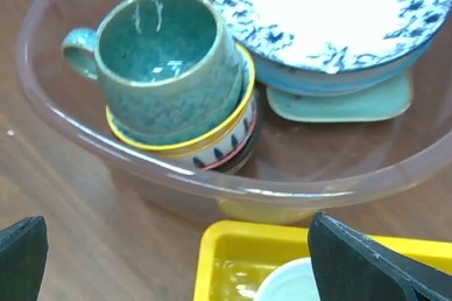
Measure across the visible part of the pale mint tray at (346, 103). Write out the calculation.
Actual size ~ 12.9 cm
Opposite edges: (273, 110), (413, 93)
Size in the image = sqrt((413 - 273)**2 + (110 - 93)**2) = 141 px
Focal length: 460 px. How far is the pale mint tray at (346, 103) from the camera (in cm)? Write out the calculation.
Depth = focal length * actual size / size in the image = 460 * 12.9 / 141 = 42.1 cm
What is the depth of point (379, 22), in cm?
40.8
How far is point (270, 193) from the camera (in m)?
0.26
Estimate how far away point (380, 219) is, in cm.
40.5
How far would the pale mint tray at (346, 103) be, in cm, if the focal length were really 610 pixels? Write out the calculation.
Depth = focal length * actual size / size in the image = 610 * 12.9 / 141 = 55.8 cm
